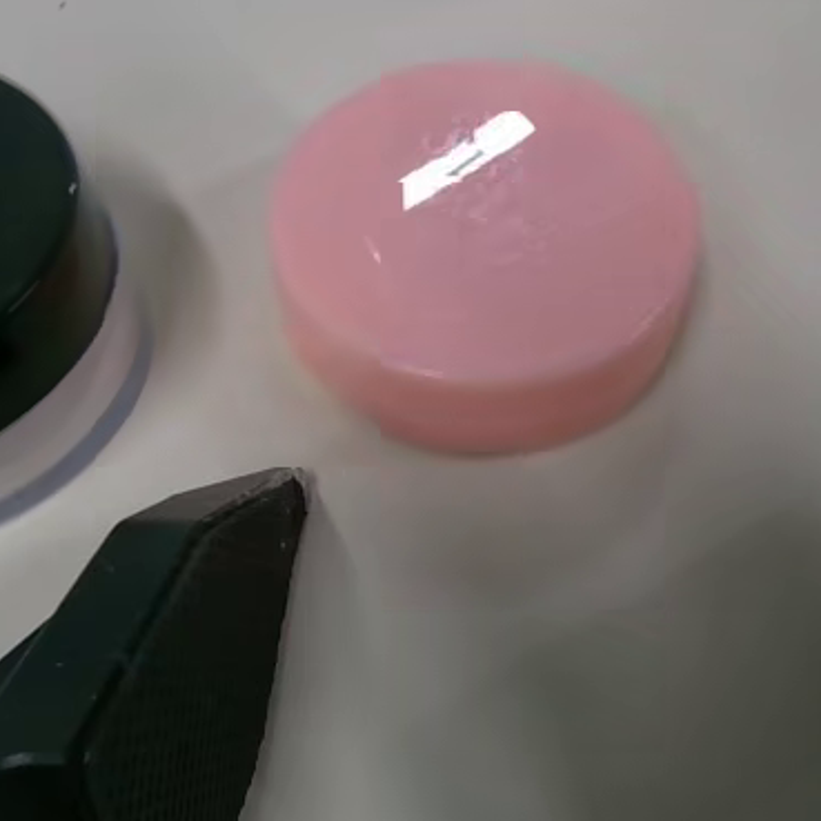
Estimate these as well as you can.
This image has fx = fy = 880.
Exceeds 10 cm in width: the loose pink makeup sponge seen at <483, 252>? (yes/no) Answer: No.
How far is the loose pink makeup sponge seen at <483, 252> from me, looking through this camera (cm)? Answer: 10.2
